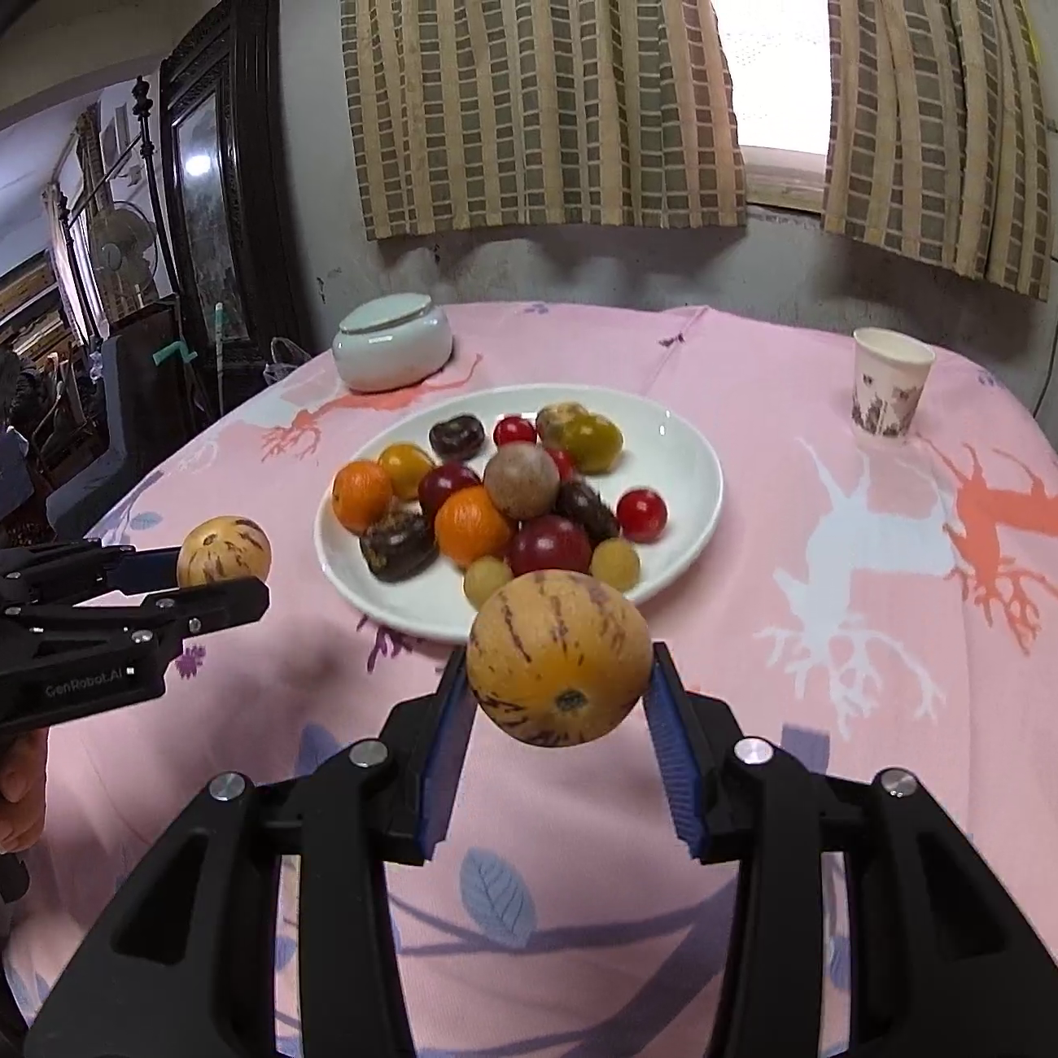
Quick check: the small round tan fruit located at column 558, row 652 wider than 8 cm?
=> no
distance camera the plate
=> 33.8 cm
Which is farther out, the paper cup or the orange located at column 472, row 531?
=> the paper cup
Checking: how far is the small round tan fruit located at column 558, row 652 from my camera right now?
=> 9.7 cm
